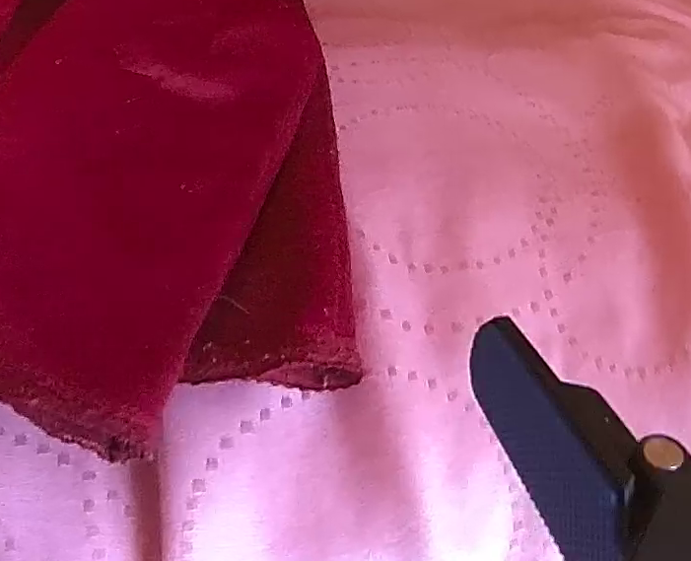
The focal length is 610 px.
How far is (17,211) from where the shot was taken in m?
0.17

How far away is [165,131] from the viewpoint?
0.697 feet

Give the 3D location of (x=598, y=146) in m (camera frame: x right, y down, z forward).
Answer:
(0.133, -0.062, 0.291)

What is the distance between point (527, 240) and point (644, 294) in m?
0.06

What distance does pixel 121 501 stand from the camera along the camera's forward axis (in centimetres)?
16.6

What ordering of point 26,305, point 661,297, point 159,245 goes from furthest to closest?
point 661,297, point 159,245, point 26,305

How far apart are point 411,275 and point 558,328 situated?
6.2 cm

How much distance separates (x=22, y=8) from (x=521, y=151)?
270mm

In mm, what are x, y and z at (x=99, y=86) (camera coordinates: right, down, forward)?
(-93, -73, 210)

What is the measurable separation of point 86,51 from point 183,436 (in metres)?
0.16

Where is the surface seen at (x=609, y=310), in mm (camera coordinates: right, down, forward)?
(108, 16, 233)

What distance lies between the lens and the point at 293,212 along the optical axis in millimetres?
220

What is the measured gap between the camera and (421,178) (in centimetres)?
26.0

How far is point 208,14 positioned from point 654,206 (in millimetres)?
234

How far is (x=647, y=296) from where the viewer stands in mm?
237

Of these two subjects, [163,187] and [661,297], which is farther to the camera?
[661,297]

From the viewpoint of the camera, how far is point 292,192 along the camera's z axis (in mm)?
225

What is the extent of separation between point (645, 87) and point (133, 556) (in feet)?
1.18

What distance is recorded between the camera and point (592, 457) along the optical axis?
80 mm

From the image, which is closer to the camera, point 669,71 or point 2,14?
point 2,14

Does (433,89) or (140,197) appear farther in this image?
(433,89)

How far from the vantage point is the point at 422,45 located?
337 mm

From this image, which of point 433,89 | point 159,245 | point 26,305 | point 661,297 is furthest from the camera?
point 433,89
